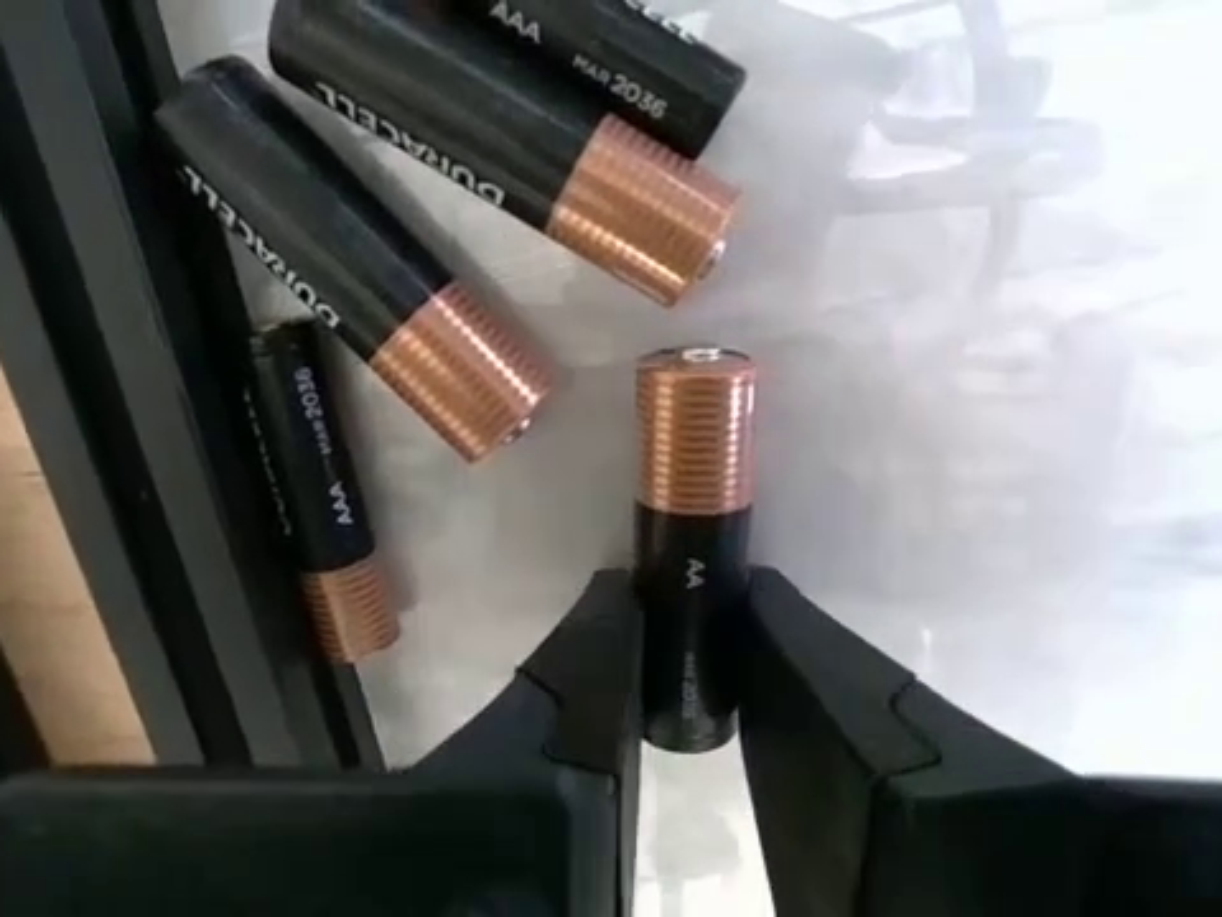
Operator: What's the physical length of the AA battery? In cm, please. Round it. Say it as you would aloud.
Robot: Five centimetres.
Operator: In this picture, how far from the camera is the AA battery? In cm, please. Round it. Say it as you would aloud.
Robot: Nine centimetres.
